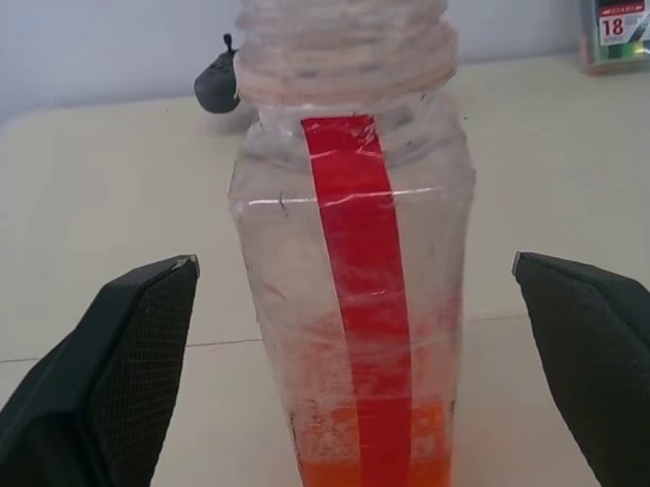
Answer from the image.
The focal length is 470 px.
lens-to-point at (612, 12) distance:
0.42 metres
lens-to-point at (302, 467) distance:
0.12 metres
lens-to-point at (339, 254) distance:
0.08 metres
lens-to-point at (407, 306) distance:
0.09 metres
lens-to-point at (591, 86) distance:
0.43 metres
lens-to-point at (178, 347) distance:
0.09 metres
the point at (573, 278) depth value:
0.08 metres
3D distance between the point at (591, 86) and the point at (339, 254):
0.45 metres
